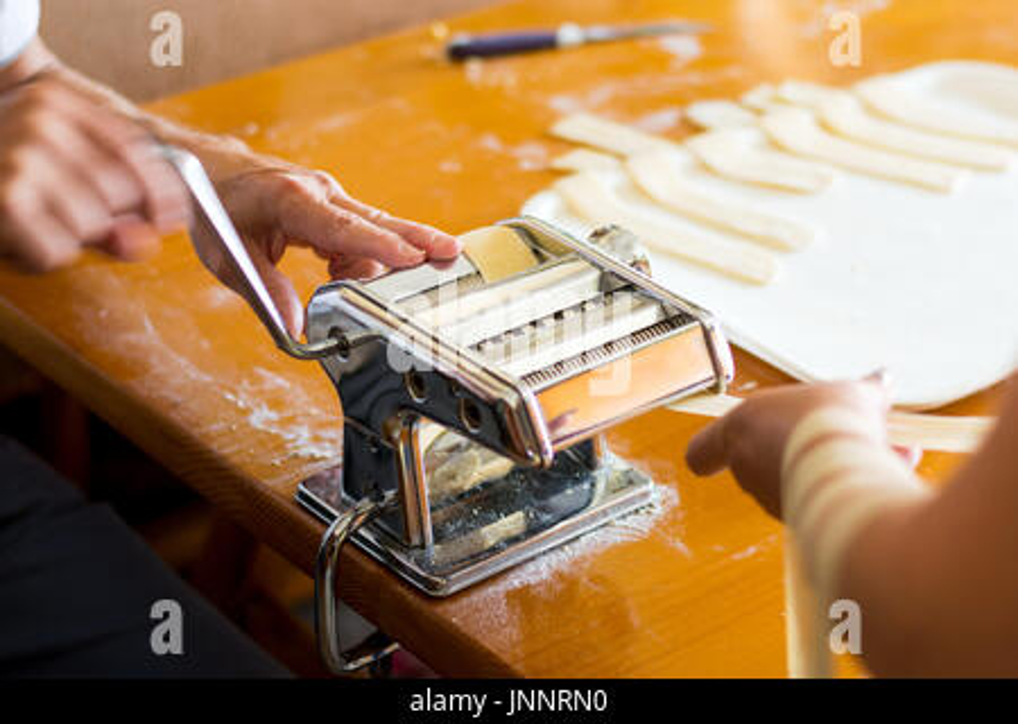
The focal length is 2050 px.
Query: How long would the pasta machine be if I held it up to a ruler?
Result: 0.22 m
Query: Looking at this photo, what's the depth of the pasta machine?
Result: 0.96 m
